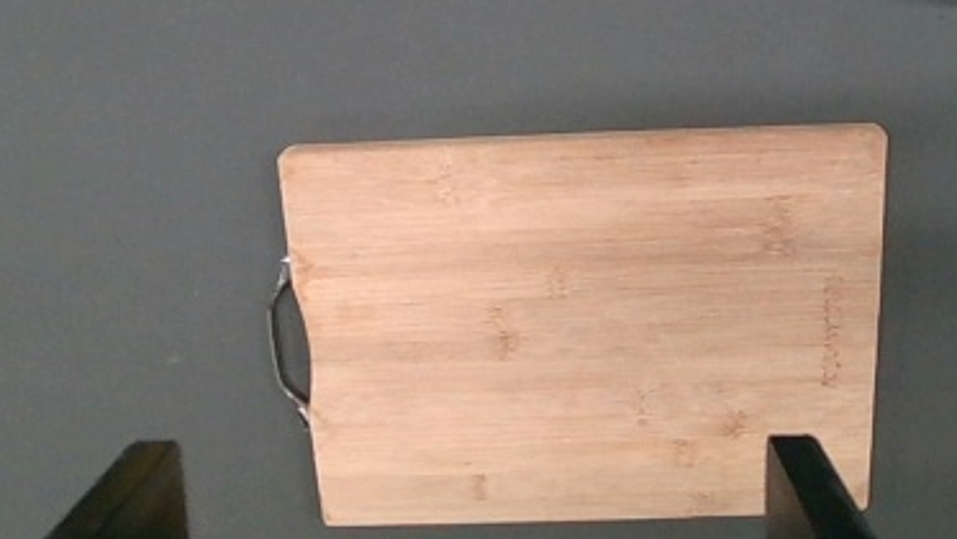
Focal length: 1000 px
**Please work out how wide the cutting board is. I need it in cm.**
It measures about 32.4 cm.

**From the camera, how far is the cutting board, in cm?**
The depth is 56.8 cm.

